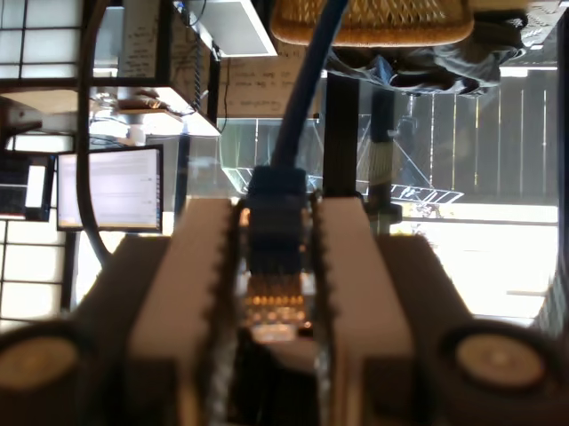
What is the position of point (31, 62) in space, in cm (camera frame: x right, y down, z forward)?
(-109.4, -67.3, 238.4)

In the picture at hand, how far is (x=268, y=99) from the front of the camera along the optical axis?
237.7 centimetres

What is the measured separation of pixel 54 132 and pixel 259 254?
2.334m

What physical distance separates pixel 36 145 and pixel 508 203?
7.257 feet

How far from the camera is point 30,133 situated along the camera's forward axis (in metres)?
2.247

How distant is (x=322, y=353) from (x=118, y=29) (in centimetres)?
251.8

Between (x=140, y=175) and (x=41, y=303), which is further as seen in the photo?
(x=41, y=303)

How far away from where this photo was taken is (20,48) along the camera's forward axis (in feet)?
7.805

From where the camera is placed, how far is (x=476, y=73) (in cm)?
182.1

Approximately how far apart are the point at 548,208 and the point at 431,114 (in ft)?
2.446

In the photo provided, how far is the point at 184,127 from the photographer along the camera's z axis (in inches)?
80.72

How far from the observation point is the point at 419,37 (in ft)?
4.139

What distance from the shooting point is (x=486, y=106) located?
269.5 centimetres

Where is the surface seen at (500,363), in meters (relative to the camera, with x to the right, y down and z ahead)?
(0.028, 0.019, 0.070)

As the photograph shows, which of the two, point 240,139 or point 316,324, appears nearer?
point 316,324

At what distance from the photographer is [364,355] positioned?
0.074 meters

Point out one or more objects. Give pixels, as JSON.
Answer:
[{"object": "clear plug", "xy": [274, 303]}]

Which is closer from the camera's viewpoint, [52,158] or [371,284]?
[371,284]
